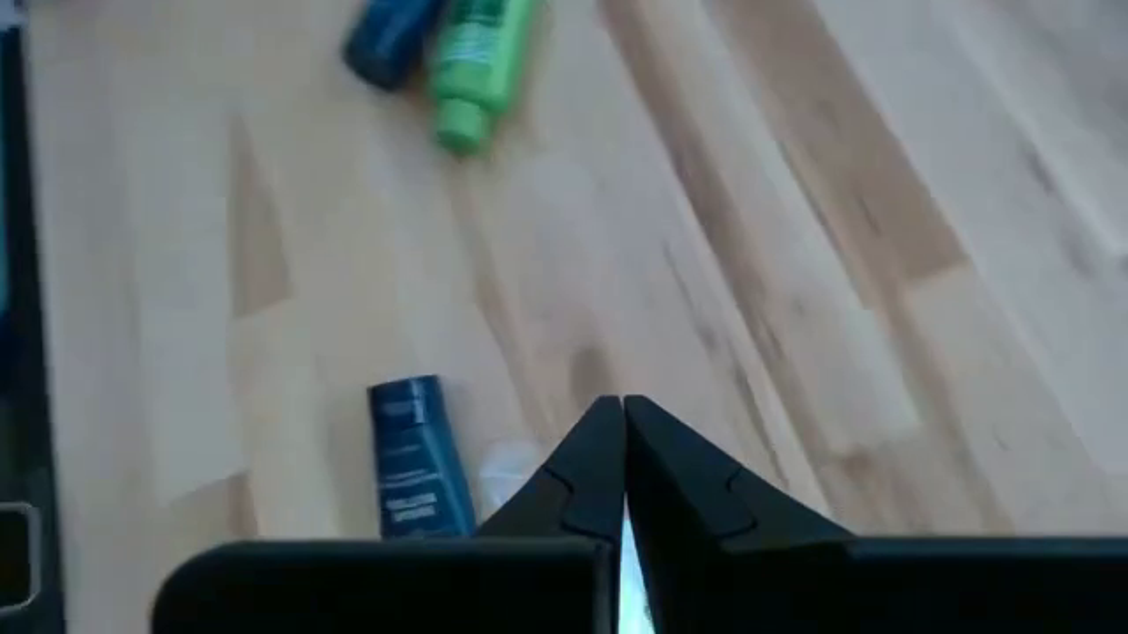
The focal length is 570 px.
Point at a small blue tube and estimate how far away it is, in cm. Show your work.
Position in the image: (420, 478)
Opposite edges: (378, 462), (457, 455)
Size in the image = √((457 − 378)² + (462 − 455)²) = 79 px
Actual size ≈ 2.9 cm
Distance from the camera = focal length × actual size / size in the image = 570 × 2.9 / 79 = 20.9 cm
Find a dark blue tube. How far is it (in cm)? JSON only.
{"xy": [385, 43], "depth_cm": 26.4}
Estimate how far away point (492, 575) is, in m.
0.035
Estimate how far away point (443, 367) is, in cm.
24.5
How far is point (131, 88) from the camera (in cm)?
31.6
